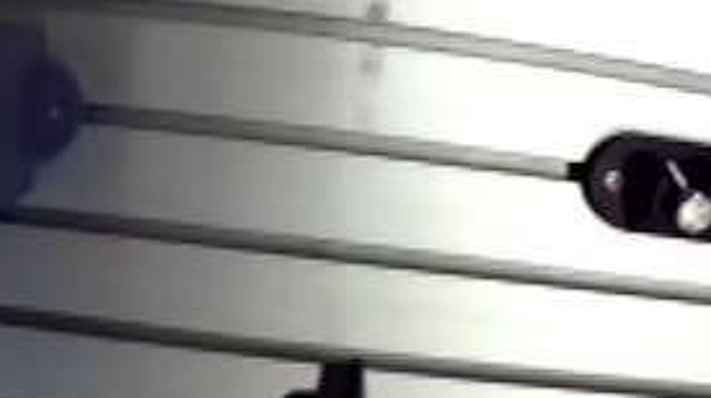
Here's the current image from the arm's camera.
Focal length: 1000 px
The Euclidean distance from the surface at <412, 177> to the table @ <376, 326> measures 7 cm.
Measured from the camera, the surface at <365, 120> is 44 cm away.
The range from the camera to the black oval holder @ <689, 187> is 42 cm.
The camera sees the table @ <376, 326> at a depth of 46 cm.
The estimated distance from the surface at <544, 21> to the black oval holder @ <689, 187> is 10 cm.
The surface at <365, 321> has a depth from the camera of 46 cm.
Looking through the camera, the surface at <146, 102> is about 44 cm away.
